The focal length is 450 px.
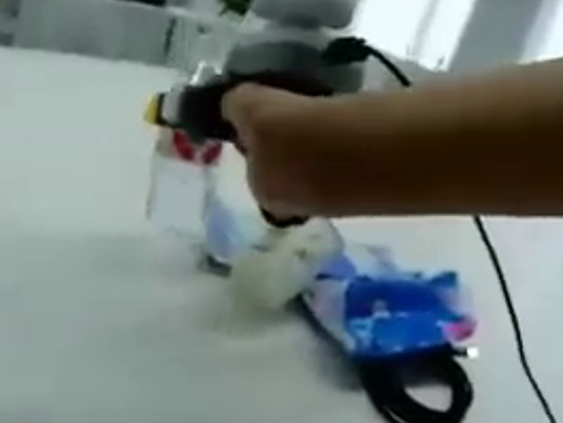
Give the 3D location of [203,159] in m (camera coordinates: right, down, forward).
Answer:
(-0.062, -0.043, 0.362)

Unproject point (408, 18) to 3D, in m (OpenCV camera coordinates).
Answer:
(1.155, -1.782, 3.775)

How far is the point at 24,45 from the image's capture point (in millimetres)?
1031

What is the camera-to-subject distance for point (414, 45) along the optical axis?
3700 mm

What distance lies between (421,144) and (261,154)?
80 mm

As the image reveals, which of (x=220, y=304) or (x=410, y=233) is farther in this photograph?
(x=410, y=233)

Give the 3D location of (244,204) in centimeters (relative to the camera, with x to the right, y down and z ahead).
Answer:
(-4.6, -0.9, 55.8)

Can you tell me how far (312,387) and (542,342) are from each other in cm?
35.7

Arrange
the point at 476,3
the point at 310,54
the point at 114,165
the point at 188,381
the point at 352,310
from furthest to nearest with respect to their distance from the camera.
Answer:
1. the point at 476,3
2. the point at 114,165
3. the point at 352,310
4. the point at 188,381
5. the point at 310,54

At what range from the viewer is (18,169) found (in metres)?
0.461

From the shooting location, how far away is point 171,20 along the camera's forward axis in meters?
1.359

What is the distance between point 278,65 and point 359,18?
4687 mm

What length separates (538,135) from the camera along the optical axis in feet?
0.533

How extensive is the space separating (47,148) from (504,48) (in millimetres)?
3172

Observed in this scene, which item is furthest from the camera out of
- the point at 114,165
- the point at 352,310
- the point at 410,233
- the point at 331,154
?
the point at 410,233

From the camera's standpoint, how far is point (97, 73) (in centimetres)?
93.0

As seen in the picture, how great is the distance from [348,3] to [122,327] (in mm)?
267

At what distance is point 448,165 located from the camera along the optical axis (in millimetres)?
184

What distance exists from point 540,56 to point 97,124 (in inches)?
114.29

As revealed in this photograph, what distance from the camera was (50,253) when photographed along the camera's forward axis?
35.4 cm

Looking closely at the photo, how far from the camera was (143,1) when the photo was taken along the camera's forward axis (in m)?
2.327

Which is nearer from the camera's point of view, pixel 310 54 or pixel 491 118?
pixel 491 118

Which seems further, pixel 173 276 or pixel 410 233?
pixel 410 233
